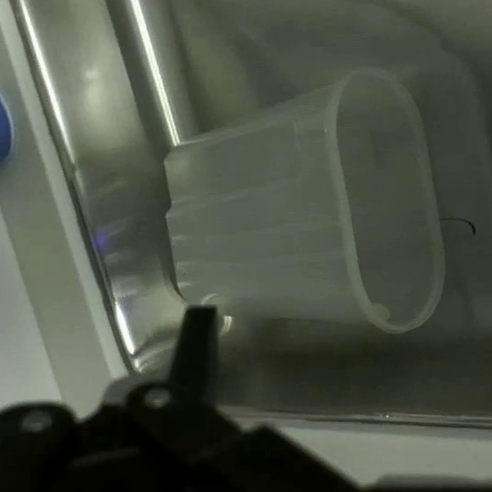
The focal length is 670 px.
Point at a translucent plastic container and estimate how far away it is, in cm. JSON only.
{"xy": [303, 219], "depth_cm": 44.8}
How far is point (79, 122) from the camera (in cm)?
56.1
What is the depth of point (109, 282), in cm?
56.1
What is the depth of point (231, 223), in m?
0.504
